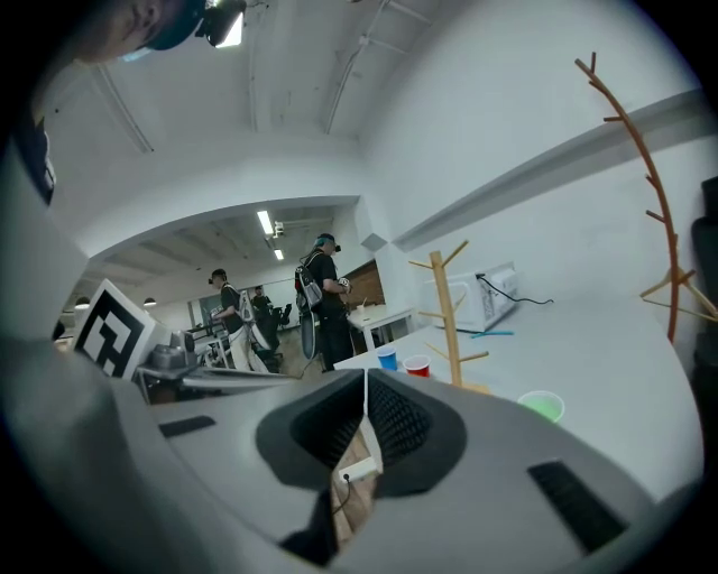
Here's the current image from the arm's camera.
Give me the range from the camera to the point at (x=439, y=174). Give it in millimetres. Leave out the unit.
1078
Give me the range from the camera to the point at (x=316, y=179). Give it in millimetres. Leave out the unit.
1714
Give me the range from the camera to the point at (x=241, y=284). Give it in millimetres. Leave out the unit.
4330
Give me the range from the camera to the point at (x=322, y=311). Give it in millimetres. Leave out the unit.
1521
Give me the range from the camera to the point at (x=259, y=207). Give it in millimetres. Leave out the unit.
1555
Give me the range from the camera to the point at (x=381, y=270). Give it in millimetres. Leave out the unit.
2085
